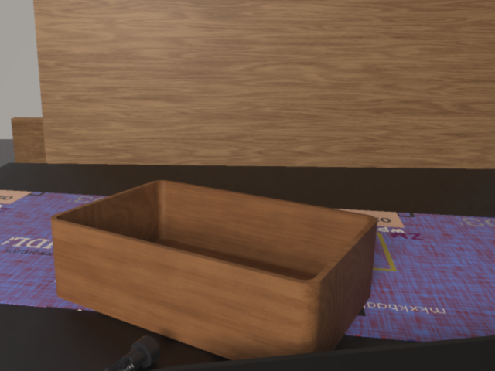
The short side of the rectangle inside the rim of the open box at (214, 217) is 10.0 cm.
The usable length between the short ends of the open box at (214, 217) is 15.5 cm.
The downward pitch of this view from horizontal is 15 degrees.
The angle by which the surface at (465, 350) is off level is 90 degrees.
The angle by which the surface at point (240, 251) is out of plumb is 1 degree.
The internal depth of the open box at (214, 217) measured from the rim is 4.4 cm.
